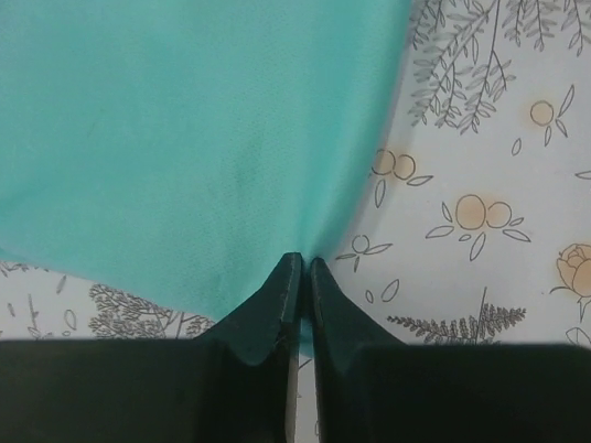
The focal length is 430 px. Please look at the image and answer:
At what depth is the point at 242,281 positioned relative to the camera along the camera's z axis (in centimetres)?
16.6

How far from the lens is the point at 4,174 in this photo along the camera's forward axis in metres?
0.175

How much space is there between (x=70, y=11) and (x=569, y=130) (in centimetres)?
19.2

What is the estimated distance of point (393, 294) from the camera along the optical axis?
0.161 m

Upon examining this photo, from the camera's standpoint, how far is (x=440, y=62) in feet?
0.505

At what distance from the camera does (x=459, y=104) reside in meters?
0.154

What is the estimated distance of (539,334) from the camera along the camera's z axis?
6.07 inches

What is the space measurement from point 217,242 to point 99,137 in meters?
0.062

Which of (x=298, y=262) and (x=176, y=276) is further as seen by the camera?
(x=176, y=276)

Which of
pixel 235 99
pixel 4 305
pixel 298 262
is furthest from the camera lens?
pixel 4 305

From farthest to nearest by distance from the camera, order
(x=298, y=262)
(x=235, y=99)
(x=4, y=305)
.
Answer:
(x=4, y=305) → (x=235, y=99) → (x=298, y=262)

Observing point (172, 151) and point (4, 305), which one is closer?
point (172, 151)

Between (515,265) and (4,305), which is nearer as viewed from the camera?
(515,265)

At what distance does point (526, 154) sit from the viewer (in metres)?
0.151

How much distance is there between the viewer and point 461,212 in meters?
0.156

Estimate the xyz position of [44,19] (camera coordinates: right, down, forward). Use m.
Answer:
(-0.098, -0.079, 0.169)

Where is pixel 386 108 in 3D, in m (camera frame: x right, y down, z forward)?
(0.033, -0.041, 0.155)

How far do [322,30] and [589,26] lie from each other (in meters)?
0.094

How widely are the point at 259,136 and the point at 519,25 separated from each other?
101 mm

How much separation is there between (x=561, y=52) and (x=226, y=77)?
121 mm

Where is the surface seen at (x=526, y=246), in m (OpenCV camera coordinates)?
(0.083, 0.009, 0.153)

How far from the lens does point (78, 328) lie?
0.600 ft
